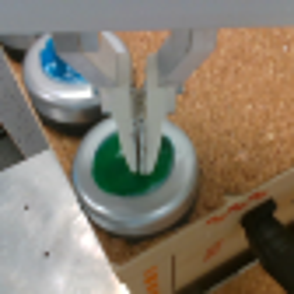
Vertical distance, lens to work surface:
8.0 inches
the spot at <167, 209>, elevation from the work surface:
1.2 inches
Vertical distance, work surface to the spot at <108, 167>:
1.6 inches
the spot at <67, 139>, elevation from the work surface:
0.0 inches
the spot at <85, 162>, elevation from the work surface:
1.4 inches
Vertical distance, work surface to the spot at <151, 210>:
1.2 inches
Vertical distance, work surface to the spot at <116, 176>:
1.6 inches
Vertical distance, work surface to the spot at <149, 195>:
1.4 inches
